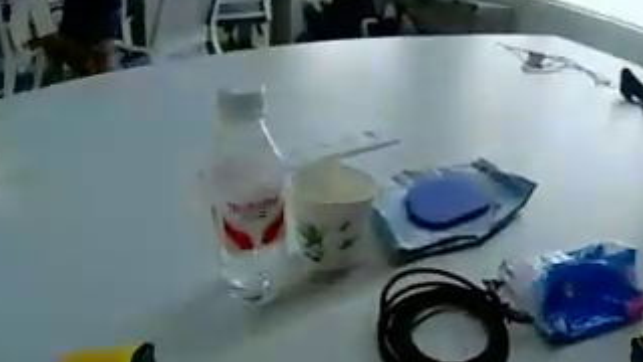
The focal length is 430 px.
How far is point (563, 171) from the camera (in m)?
0.611
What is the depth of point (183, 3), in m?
1.812
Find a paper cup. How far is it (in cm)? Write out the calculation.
Location: (328, 238)
Endpoints: (335, 161), (335, 272)
Apparent size = 272 - 161 = 111 px
Physical size ≈ 9.9 cm
Distance from the camera = focal length * physical size / apparent size = 430 * 9.9 / 111 = 38.4 cm
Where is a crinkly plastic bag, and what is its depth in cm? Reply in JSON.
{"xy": [577, 294], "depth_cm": 35.8}
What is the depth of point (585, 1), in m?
2.244
